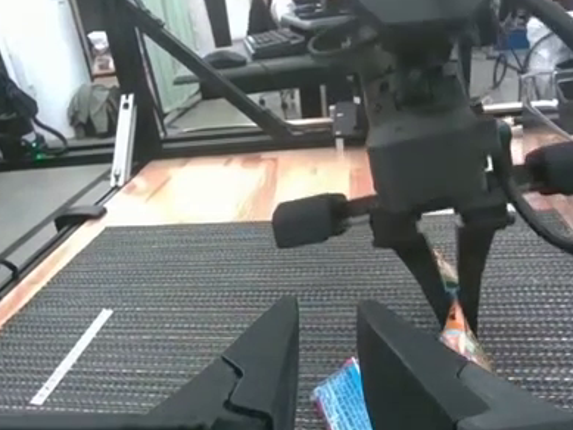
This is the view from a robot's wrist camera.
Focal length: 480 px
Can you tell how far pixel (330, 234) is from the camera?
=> Close to 290 millimetres.
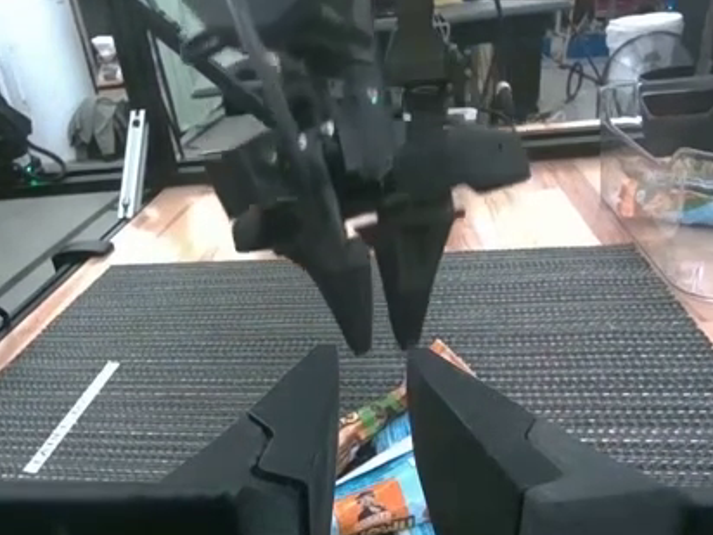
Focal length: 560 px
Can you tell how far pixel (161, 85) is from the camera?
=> Close to 732 millimetres.
